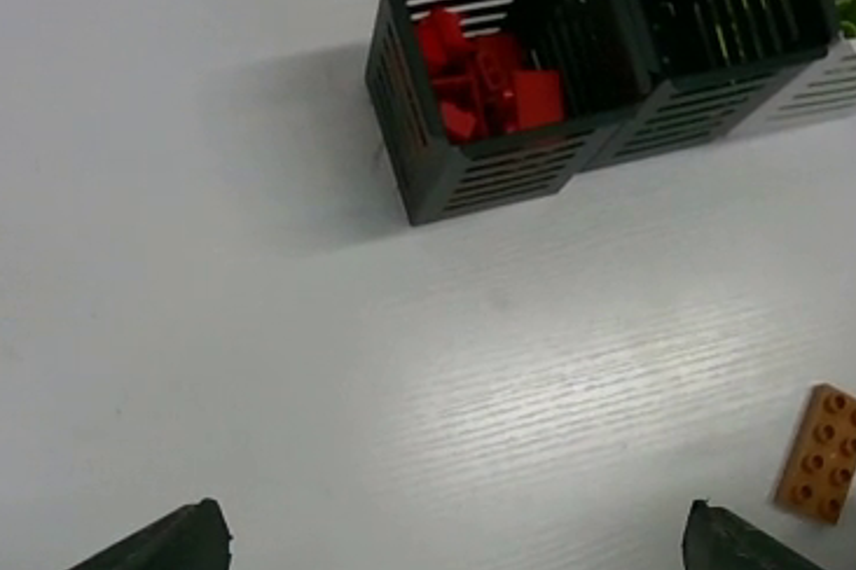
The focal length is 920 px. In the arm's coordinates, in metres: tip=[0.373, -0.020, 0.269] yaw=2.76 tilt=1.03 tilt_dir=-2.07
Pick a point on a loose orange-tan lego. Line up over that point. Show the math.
Loose orange-tan lego: at (829, 454)
Spot straight below the gripper: (360, 538)
Error right in the picture ≈ 0.226 m
Error up in the picture ≈ 0.038 m
Picture right, in the arm's axes = (cos(yaw), sin(yaw)) = (cos(2.76), sin(2.76)) = (-0.928, 0.372)
Picture up, in the arm's axes = (-sin(yaw), cos(yaw)) = (-0.372, -0.928)
Move = error right * picture right + error up * picture up = 0.226 * (-0.928, 0.372) + 0.038 * (-0.372, -0.928) = (-0.224, 0.049) m
Target = tip + move = (0.373, -0.020) + (-0.224, 0.049) = (0.149, 0.029) m
Length of the move = sqrt((-0.224)^2 + 0.049^2) = 0.229 m
Lined up before the move (within 0.02 m)? 0.229 >= 0.02, so no
